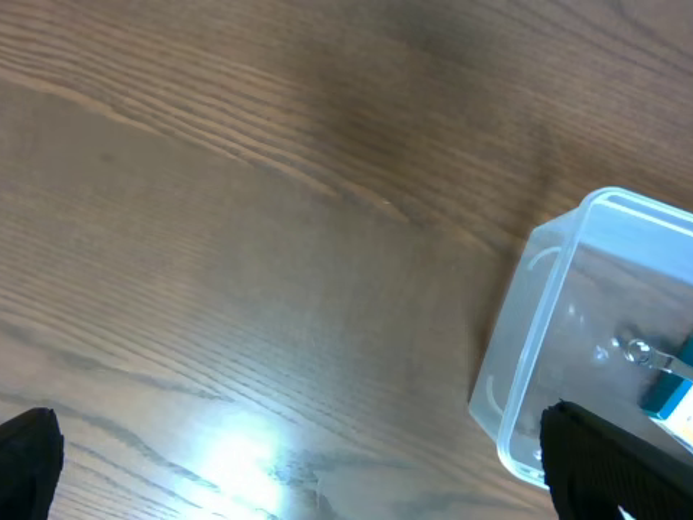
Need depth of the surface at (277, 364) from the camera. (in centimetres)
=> 37.0 centimetres
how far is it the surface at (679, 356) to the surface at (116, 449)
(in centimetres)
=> 45.3 centimetres
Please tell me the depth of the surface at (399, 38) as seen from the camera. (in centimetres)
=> 39.6 centimetres
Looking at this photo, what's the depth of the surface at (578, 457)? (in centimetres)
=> 8.6 centimetres
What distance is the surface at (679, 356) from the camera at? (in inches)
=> 15.2 inches
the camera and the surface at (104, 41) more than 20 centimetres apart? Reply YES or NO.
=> YES
